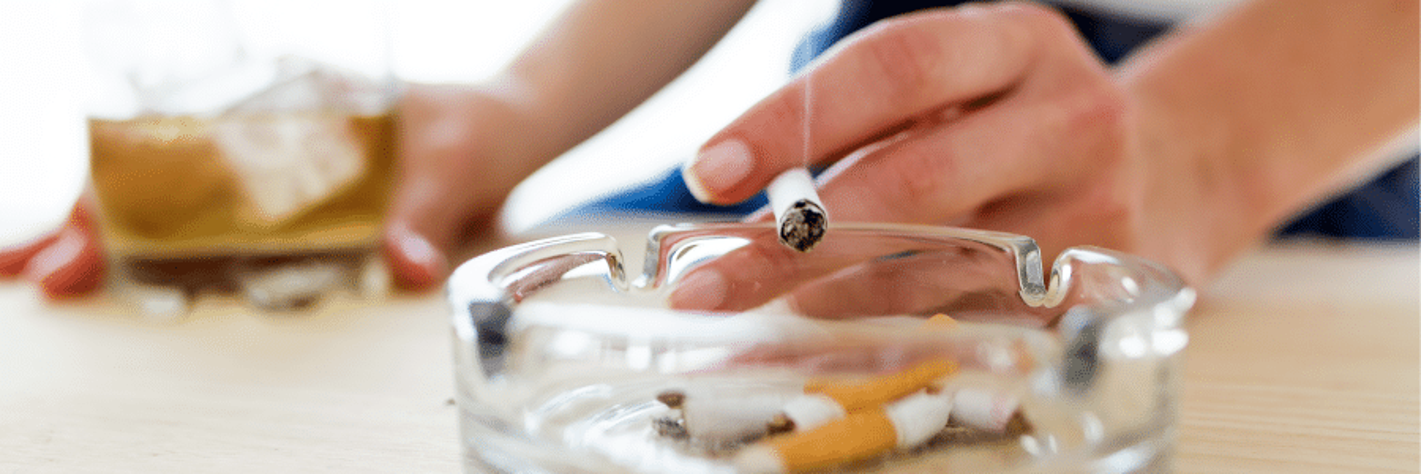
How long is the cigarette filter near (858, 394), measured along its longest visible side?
21 mm
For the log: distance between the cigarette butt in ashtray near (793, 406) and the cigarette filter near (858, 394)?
8 mm
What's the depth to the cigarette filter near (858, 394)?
152 mm
